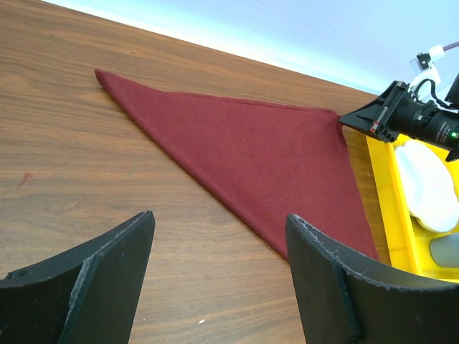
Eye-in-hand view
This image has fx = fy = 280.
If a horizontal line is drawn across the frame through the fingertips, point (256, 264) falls below it.
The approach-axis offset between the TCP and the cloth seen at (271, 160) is 27 cm.
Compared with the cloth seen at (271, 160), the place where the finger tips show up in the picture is lower.
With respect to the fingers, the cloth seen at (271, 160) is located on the right.
